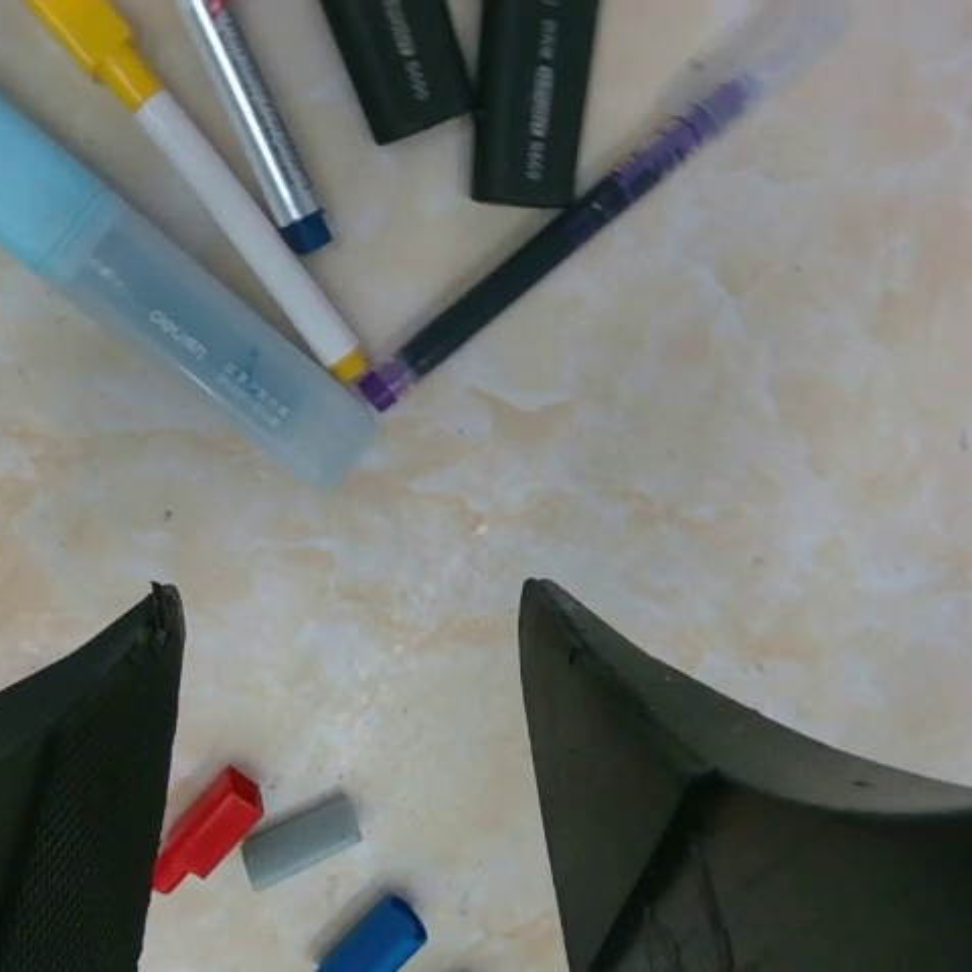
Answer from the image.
Which way must you shift to be aligned with the purple pen seen at (x=580, y=213): left or right? Answer in a sentence. Answer: Pretty sure it's right.
Estimate depth: the light blue highlighter seen at (x=112, y=266). Round it. Tell me briefly. Answer: Looks like 18 cm.
What's the fingertip-to-target distance if the target is the yellow-capped white pen seen at (x=191, y=142)? Round it. Tell me briefly. Answer: 10 cm.
side-to-side offset of the light blue highlighter seen at (x=112, y=266) from fingertips
Round it. Tell me briefly. Answer: From here, 5 cm to the left.
Would the gripper still be short of the purple pen seen at (x=580, y=213) after advancing 20 cm in the direction it points? Answer: No.
